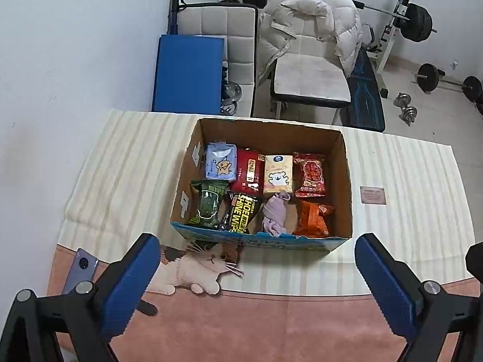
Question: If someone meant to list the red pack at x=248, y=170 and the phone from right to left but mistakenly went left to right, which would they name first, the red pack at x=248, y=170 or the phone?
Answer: the phone

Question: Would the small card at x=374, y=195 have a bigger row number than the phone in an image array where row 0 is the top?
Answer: no

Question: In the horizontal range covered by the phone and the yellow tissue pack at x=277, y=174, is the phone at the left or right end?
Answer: left

